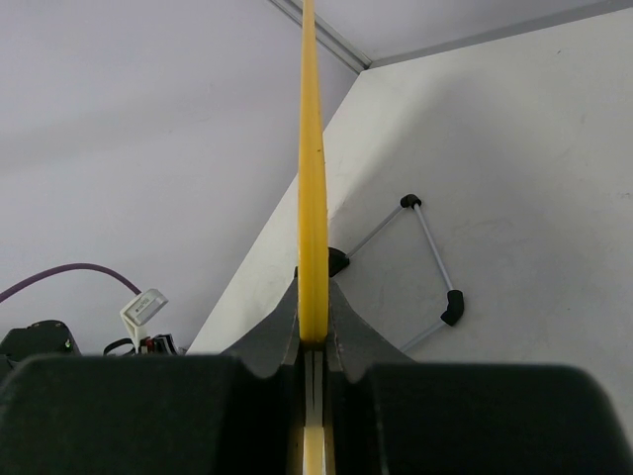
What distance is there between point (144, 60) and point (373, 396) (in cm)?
77.1

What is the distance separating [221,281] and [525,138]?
0.663 metres

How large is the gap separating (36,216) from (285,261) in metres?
0.471

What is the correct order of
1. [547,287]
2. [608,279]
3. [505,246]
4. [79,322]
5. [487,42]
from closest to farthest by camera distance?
[608,279]
[547,287]
[505,246]
[487,42]
[79,322]

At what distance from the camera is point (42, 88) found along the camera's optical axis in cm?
63.1

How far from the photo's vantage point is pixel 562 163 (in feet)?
0.866

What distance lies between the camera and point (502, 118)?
0.337 meters

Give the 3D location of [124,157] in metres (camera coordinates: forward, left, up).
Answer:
(0.700, 0.353, 0.155)

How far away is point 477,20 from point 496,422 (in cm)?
53.9

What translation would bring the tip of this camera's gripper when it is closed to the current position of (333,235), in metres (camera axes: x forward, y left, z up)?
(0.353, -0.022, 0.028)

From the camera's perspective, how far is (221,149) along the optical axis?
0.744 meters

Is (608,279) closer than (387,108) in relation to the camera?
Yes

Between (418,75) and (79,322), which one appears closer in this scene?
(418,75)

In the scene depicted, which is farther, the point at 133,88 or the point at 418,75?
the point at 133,88

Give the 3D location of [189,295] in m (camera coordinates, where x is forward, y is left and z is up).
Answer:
(0.817, 0.272, -0.111)

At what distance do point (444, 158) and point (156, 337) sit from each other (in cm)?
37.6

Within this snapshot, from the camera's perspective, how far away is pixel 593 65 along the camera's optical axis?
11.11 inches

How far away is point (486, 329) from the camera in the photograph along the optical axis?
253 millimetres

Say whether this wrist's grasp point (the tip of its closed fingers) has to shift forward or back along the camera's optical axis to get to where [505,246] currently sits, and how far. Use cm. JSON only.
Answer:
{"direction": "forward", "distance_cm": 12.1}

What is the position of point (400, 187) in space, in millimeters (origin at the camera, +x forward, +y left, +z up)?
(424, -91, 61)

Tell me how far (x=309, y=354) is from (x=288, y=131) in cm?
72.5

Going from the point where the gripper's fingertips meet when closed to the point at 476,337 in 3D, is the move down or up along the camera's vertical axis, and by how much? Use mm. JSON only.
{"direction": "down", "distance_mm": 46}

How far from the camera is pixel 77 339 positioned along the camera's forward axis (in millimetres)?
777

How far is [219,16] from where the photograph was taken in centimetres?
67.2

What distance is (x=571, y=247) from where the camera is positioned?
0.231 m

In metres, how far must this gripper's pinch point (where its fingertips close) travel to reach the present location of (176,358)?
0.116

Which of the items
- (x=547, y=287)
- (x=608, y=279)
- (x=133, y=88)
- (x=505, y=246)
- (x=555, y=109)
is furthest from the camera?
(x=133, y=88)
